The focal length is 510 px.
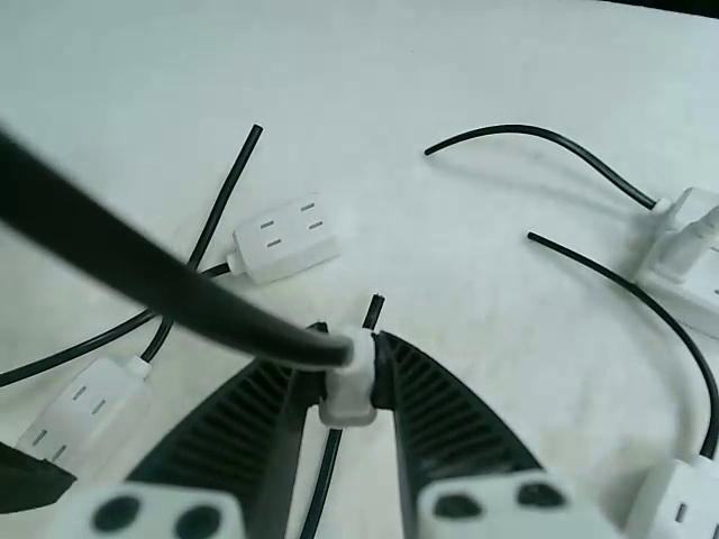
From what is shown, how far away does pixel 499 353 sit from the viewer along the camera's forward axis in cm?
22.5

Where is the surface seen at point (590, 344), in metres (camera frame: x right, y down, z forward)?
(0.098, 0.033, 0.225)

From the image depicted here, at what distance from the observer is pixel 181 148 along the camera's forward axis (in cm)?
29.9

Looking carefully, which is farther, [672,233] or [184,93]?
[184,93]

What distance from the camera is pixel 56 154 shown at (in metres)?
0.303

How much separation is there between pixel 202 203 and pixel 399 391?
8.13 inches

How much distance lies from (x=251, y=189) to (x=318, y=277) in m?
0.070

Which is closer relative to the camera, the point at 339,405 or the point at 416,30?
the point at 339,405

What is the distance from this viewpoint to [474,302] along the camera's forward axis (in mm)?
238

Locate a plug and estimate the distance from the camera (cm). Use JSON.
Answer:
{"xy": [345, 396], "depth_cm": 12.4}

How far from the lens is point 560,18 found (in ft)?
1.095

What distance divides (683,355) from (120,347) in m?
0.253

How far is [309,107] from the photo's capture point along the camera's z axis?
0.309 m

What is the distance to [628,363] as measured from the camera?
220mm

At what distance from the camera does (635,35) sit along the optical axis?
32.1cm

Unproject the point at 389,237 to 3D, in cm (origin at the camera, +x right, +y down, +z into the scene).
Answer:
(1.0, -1.7, 25.9)

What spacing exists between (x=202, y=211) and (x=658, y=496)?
245 mm

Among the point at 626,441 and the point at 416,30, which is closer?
the point at 626,441
